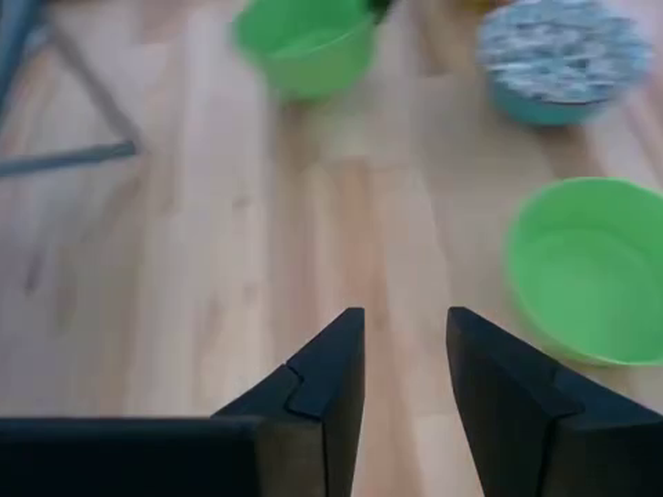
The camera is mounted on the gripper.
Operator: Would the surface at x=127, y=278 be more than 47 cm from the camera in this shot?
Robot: no
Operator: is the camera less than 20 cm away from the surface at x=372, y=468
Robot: no
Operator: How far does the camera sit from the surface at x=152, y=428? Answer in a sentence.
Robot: It's 4 cm away.
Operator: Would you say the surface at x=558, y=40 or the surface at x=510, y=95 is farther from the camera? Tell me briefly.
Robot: the surface at x=558, y=40
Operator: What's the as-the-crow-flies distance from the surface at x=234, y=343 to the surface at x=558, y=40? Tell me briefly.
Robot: Best guess: 35 cm.
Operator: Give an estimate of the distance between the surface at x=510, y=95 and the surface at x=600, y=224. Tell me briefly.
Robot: Somewhere around 11 cm.
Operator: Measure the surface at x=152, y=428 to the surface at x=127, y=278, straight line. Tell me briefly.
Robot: Close to 32 cm.
